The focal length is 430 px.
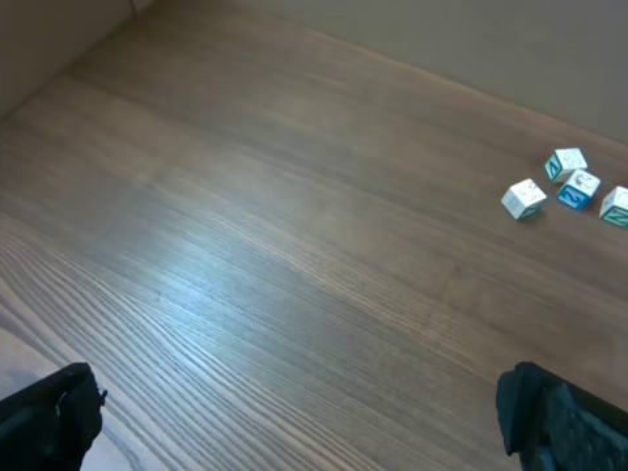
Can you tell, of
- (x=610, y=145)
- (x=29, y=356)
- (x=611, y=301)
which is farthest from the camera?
(x=610, y=145)

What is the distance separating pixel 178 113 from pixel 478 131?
0.41 meters

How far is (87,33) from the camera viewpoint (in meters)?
0.65

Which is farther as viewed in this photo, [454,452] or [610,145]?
[610,145]

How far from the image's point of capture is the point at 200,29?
27.08 inches

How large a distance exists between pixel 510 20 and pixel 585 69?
111 mm

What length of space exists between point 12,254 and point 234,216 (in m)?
0.26

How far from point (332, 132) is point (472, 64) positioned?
22.6 centimetres

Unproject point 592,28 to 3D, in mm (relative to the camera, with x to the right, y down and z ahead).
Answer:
(321, -240, 492)

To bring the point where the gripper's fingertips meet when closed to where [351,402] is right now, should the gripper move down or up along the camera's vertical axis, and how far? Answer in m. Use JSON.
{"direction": "down", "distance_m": 0.125}

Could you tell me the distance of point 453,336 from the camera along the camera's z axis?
43.7 centimetres

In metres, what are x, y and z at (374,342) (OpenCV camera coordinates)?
(0.062, 0.109, 0.434)

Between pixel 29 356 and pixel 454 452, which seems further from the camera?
pixel 29 356

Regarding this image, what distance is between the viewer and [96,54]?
0.66 meters

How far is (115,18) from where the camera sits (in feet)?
2.24

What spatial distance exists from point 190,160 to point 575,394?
1.748 feet

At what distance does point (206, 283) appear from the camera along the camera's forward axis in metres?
0.46

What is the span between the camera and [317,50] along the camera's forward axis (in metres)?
0.66

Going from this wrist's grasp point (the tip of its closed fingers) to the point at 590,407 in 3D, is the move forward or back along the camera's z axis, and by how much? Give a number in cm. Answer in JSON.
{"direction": "back", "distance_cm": 2.4}

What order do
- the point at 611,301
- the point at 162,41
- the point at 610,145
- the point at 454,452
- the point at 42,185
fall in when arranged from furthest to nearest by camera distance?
the point at 162,41
the point at 610,145
the point at 42,185
the point at 611,301
the point at 454,452

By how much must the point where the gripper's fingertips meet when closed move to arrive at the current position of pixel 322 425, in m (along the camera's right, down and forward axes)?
(0.011, 0.143, 0.299)

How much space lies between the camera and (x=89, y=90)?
61.4 cm

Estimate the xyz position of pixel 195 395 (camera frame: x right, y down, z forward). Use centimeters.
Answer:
(-11.4, 15.5, 40.6)

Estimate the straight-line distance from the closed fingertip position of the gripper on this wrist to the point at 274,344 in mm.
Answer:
347

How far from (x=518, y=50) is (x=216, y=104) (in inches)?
16.21

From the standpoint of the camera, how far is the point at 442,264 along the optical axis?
18.85 inches

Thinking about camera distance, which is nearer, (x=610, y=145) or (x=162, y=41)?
(x=610, y=145)
